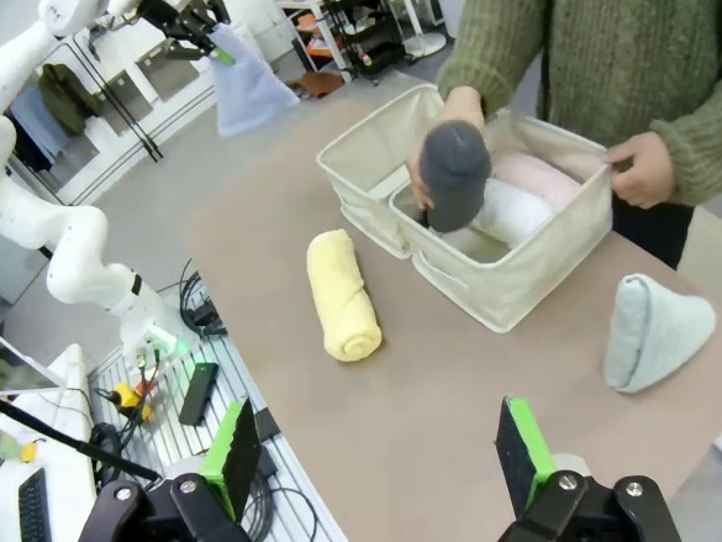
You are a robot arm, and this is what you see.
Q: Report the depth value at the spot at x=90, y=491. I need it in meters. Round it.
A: About 0.80 m
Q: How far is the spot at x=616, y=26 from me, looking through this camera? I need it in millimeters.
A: About 477 mm
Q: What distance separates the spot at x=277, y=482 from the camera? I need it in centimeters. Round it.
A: About 75 cm
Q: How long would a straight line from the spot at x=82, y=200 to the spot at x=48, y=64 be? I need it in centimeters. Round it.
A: About 141 cm
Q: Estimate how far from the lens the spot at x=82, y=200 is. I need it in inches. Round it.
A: About 147 in
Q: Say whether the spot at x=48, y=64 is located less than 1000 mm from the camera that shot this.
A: No
